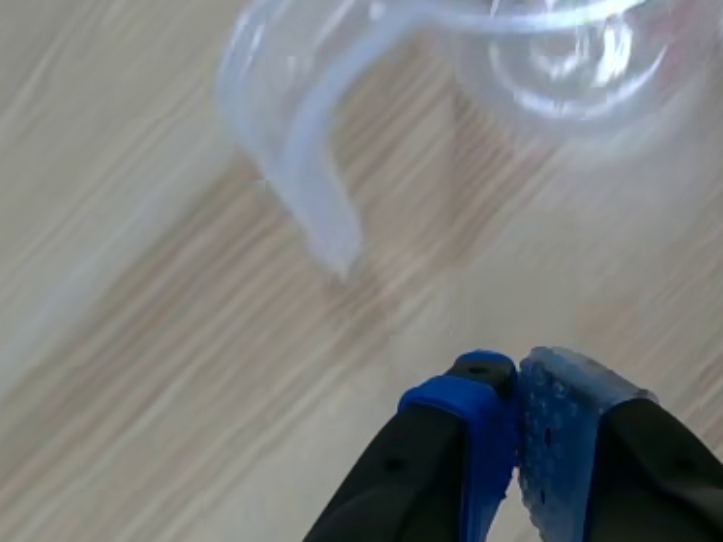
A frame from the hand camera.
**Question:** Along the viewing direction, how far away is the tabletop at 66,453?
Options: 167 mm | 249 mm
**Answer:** 249 mm

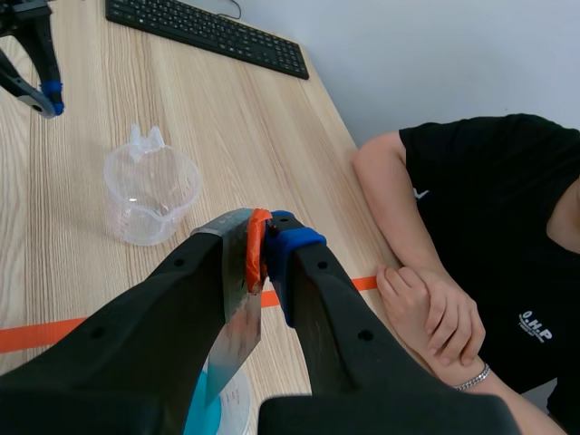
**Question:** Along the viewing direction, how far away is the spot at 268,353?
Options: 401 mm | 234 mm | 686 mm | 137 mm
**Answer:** 401 mm

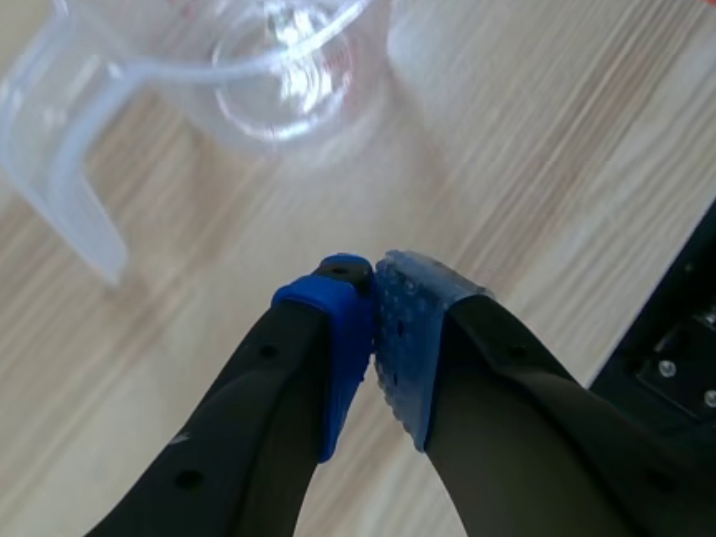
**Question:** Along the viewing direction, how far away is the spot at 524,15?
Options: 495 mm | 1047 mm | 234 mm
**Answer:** 234 mm

